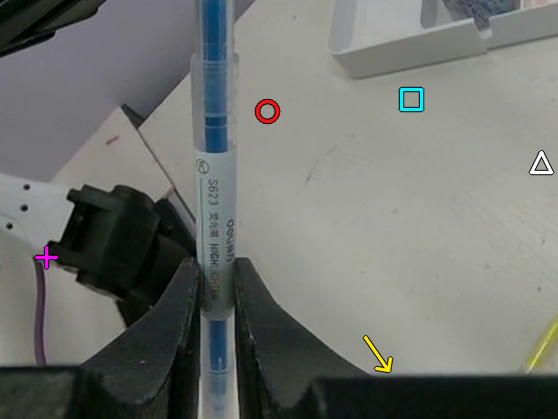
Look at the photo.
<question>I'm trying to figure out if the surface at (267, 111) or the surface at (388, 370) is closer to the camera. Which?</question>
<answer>The surface at (388, 370)</answer>
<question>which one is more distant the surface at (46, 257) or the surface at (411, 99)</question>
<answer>The surface at (411, 99)</answer>
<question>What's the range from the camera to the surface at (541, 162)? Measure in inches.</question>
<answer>16.9 inches</answer>
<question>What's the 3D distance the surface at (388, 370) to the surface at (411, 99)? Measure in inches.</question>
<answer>9.2 inches</answer>
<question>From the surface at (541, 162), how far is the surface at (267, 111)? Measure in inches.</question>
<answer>10.8 inches</answer>
